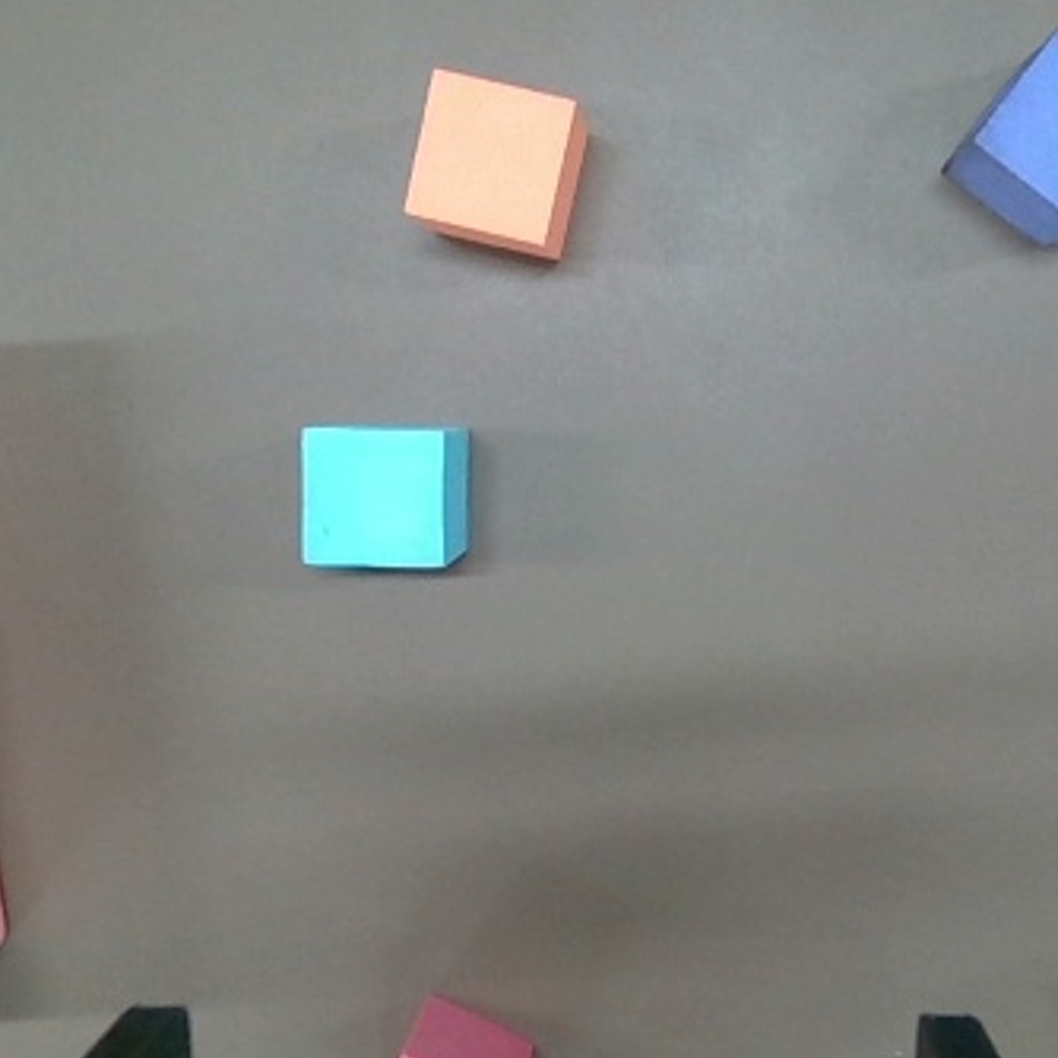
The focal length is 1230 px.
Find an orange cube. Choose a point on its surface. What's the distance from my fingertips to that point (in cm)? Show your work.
Where the fingertips would meet: at (560, 1042), depth ≈ 16.4 cm
Orange cube: at (495, 150), depth ≈ 50.3 cm
Forward = object depth − fingertip depth = 50.3 − 16.4 = 33.9 cm
Right of the fingertips ≈ -4.8 cm
Down from the fingertips ≈ -23.8 cm
Straight-line distance = √(forward² + right² + down²) = √(33.9² + (-4.8)² + (-23.8)²) = 41.7 cm
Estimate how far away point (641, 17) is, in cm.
54.9
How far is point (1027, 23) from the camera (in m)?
0.545
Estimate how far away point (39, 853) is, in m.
0.611
